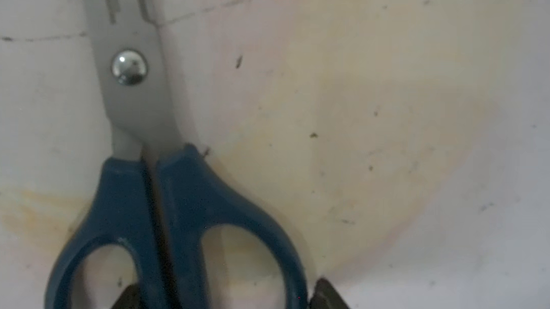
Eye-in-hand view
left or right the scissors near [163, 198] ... left
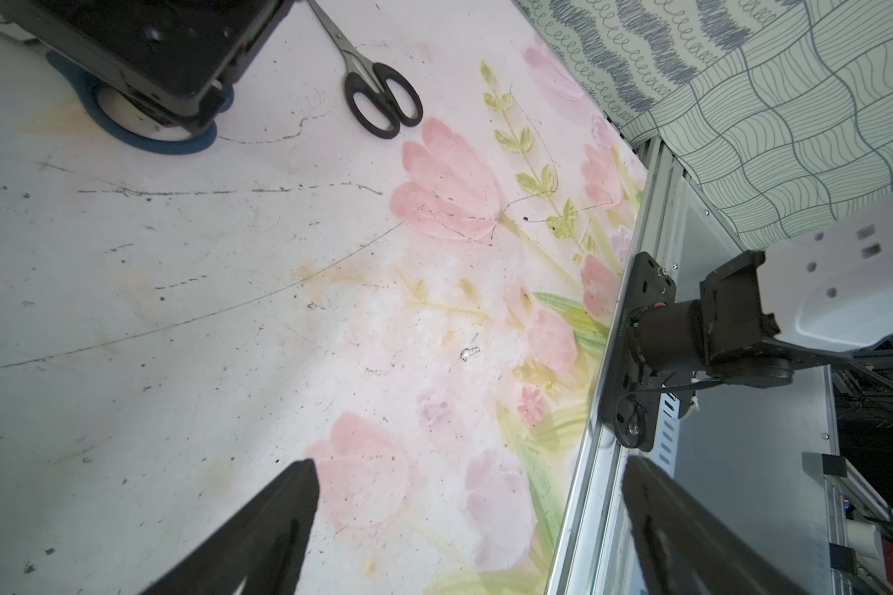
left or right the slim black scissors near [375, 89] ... left
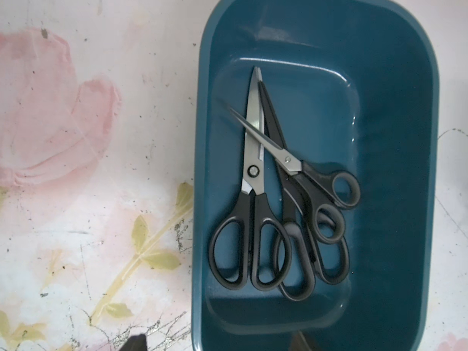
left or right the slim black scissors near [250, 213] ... right
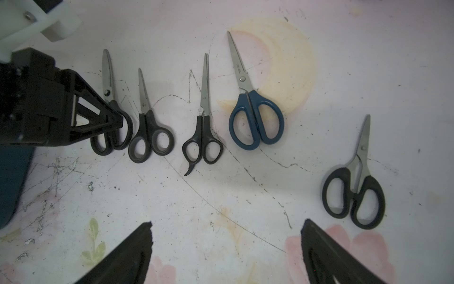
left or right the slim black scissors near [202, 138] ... left
